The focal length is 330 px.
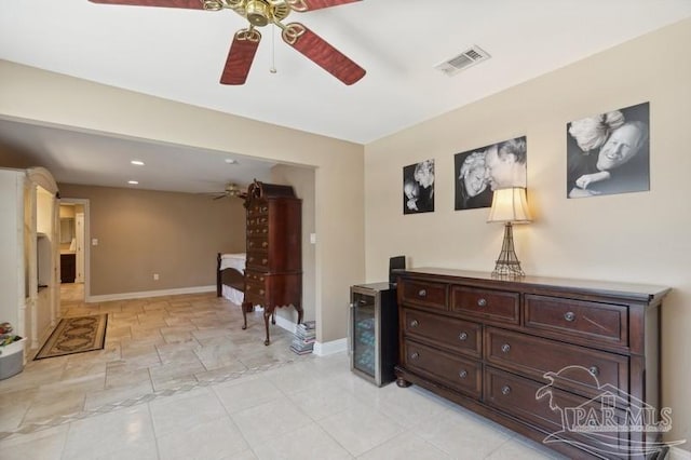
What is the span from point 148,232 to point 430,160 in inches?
254

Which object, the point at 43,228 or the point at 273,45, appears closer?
the point at 273,45

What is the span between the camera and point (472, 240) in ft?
9.07

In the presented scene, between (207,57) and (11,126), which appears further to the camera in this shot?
(11,126)

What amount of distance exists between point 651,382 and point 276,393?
243 centimetres

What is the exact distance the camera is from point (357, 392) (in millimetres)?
2705

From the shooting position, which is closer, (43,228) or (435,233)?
(435,233)

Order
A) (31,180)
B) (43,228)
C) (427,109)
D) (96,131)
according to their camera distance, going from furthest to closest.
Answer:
(43,228) > (31,180) > (427,109) > (96,131)

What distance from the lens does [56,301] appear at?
5.02m

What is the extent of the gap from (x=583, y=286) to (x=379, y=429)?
5.04 ft

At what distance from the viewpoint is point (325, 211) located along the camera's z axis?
143 inches

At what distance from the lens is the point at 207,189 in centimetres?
703

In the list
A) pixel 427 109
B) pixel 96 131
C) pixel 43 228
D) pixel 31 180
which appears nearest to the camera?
pixel 96 131

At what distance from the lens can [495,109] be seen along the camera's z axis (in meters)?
2.61

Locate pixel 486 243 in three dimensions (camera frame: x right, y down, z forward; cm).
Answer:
(115, 11, 266)

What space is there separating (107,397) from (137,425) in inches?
24.9

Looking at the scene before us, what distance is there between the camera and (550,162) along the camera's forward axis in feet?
7.48

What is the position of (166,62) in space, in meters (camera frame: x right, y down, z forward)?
(-1.16, -1.09, 2.12)

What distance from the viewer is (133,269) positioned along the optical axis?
22.6ft

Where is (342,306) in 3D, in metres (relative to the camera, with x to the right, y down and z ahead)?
(-0.03, 0.88, 3.74)

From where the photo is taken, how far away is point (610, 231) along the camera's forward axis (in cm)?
199

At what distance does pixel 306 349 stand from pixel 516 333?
232 cm

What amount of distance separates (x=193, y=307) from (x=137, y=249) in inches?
85.6
